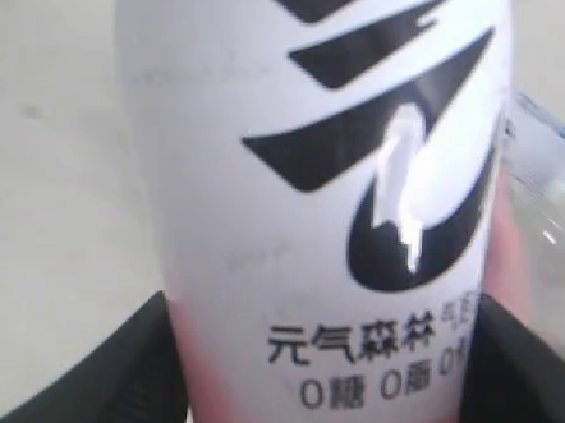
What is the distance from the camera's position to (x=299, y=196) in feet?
0.236

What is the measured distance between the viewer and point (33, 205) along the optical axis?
1.065ft

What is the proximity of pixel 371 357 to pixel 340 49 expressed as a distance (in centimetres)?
3.8

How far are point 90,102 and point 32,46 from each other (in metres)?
0.042

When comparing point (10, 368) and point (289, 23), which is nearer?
point (289, 23)

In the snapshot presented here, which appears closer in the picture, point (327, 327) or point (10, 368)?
point (327, 327)

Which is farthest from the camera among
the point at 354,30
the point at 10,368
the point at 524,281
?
the point at 524,281

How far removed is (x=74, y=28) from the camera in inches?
13.41

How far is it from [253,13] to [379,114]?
1.8 centimetres

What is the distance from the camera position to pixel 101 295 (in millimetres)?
324

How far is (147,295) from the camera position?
32.7cm

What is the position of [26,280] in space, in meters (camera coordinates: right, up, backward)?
(-0.124, -0.033, -0.320)

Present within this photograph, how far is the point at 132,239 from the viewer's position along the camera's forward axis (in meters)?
0.330

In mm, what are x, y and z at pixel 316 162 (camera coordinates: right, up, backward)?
(4, 5, -71)

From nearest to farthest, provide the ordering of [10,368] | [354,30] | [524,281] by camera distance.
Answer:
1. [354,30]
2. [10,368]
3. [524,281]

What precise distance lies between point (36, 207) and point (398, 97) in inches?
11.38

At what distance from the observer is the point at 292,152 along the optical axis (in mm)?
71

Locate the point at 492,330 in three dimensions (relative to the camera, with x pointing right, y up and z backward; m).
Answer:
(0.031, -0.017, -0.092)

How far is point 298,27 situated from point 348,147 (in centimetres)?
1.4

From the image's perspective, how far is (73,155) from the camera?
33.1 centimetres

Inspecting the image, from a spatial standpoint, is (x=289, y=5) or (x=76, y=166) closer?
(x=289, y=5)

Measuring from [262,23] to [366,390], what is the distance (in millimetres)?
46

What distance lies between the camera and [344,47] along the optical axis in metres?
0.068
